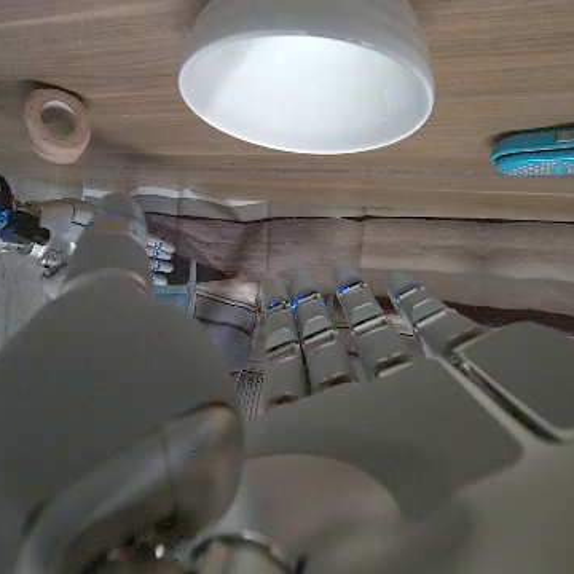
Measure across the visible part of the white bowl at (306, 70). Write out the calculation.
Real span ≈ 12.5 cm
Edges: (179, 77), (432, 77)
Apparent span = 432 − 179 = 253 px
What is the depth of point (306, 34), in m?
0.14
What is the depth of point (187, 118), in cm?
40.6
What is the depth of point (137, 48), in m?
0.28
